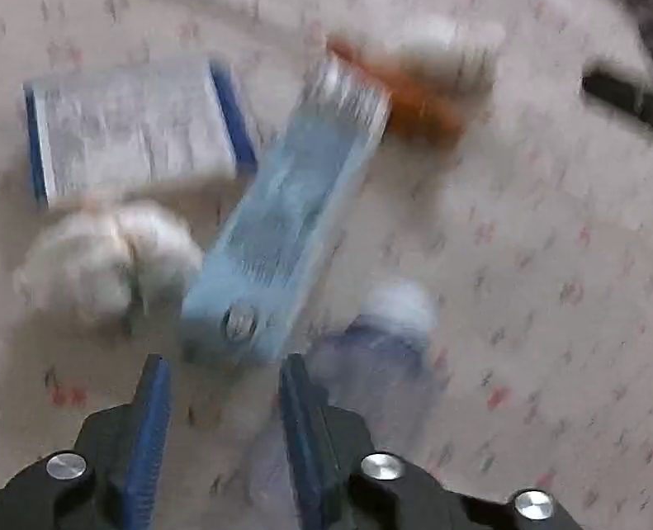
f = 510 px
[request] Which of the surface at (6, 508) or the surface at (218, 70) is the shorter distance from the camera?
1: the surface at (6, 508)
2: the surface at (218, 70)
[reply] 1
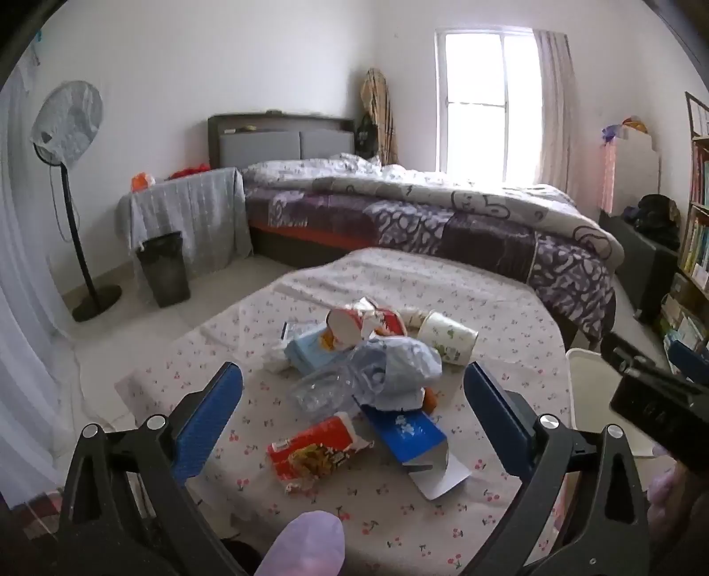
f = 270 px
[request] Which of the surface at (251, 137) or the surface at (414, 161) is the shorter distance from the camera?
1: the surface at (251, 137)
2: the surface at (414, 161)
[reply] 1
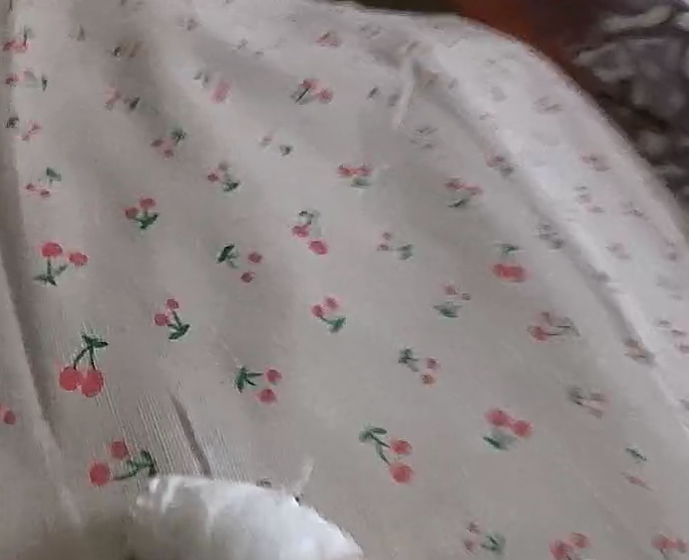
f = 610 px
[request] Which of the surface at (69, 333) or the surface at (636, 418) is the shorter distance from the camera?
1: the surface at (636, 418)
2: the surface at (69, 333)
[reply] 2
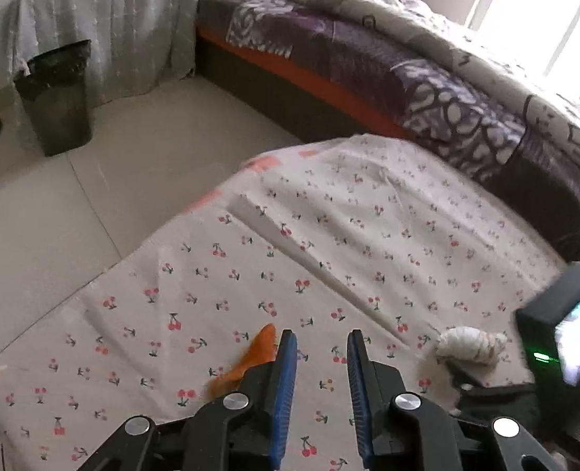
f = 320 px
[request] Which of the surface at (571, 197) or the surface at (303, 296) is the shorter distance from the camera?
1: the surface at (303, 296)
2: the surface at (571, 197)
[reply] 1
